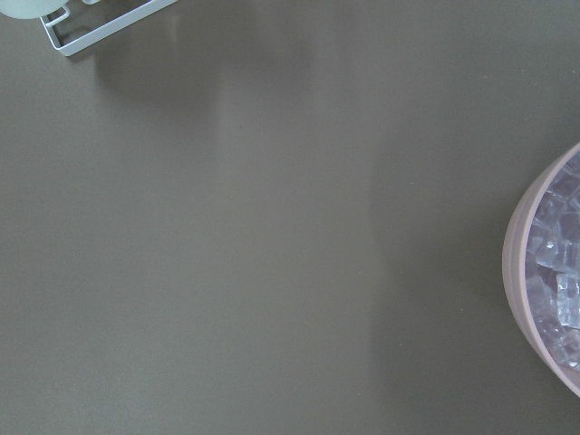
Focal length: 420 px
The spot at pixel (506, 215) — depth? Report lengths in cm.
35.4
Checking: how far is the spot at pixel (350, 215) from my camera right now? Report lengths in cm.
36.0
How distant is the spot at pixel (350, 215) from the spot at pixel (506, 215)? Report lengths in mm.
130
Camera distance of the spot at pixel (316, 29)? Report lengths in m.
0.365
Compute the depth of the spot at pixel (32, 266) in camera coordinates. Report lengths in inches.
14.6
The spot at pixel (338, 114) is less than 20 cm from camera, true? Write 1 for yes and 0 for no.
0
